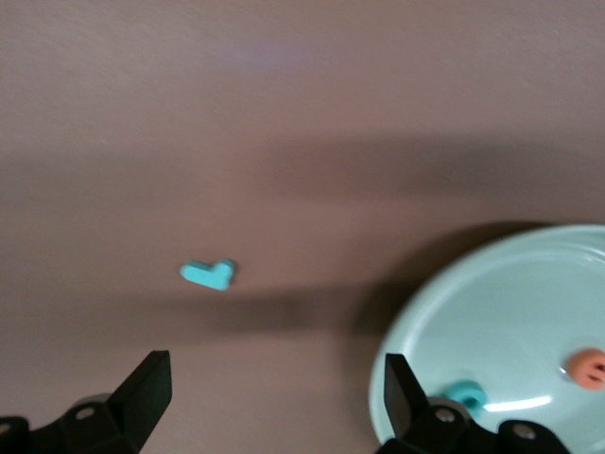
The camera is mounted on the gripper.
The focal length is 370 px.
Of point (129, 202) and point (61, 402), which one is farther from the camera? I think point (61, 402).
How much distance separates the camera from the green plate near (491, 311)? The camera is 21.3 centimetres from the green plate near (491, 311).
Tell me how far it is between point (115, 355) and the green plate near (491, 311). It comes to 23.0 centimetres.
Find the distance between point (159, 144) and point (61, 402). That's roughly 18.8 centimetres.
